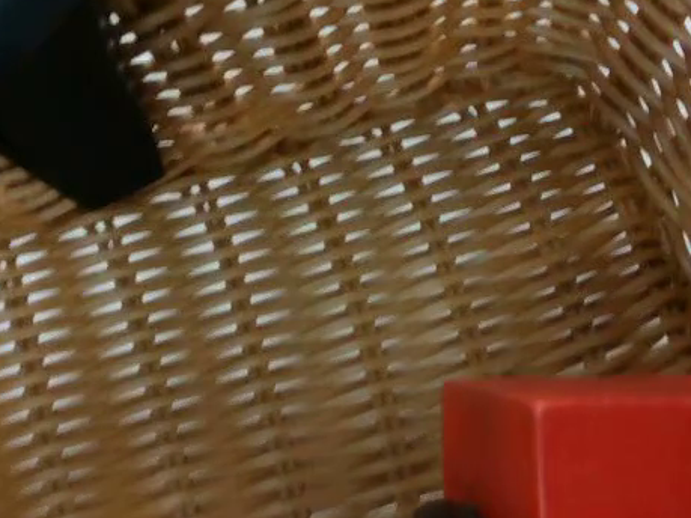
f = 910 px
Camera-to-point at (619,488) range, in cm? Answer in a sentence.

I'd say 8.7 centimeters.

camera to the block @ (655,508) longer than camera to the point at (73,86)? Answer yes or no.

no

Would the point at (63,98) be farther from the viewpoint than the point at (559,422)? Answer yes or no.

yes

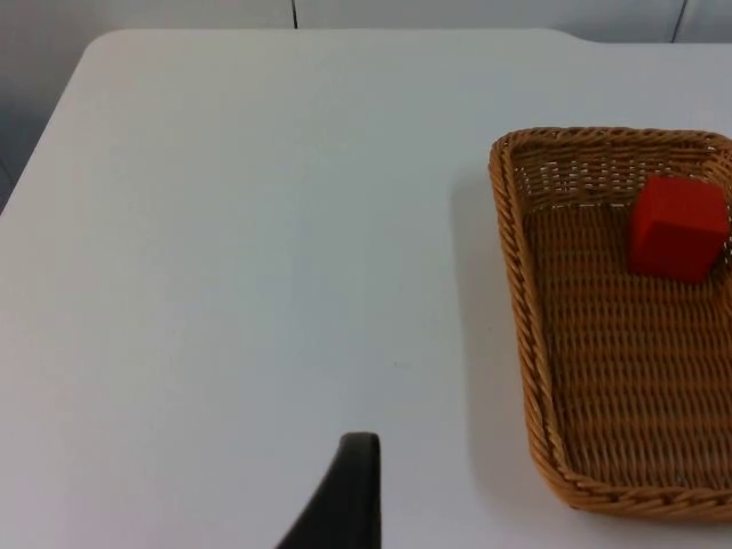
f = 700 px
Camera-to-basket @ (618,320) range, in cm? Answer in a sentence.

I'd say 47.6 centimeters.

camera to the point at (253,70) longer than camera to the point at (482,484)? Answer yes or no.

yes

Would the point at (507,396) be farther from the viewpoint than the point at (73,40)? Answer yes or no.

no

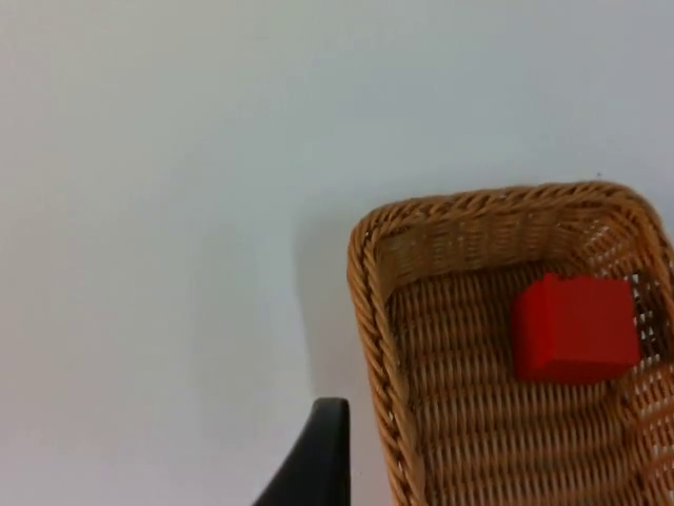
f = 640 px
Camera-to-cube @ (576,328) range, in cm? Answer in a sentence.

I'd say 35.1 centimeters.

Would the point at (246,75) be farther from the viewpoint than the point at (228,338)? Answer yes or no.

yes

